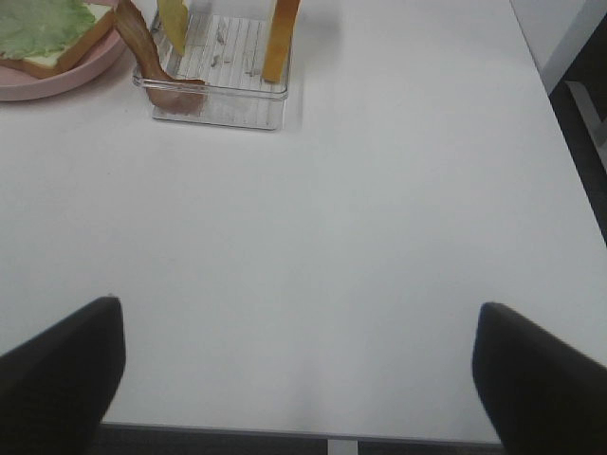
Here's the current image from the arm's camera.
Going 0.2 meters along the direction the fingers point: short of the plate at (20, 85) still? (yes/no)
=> Yes
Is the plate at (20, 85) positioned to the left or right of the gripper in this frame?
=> Left
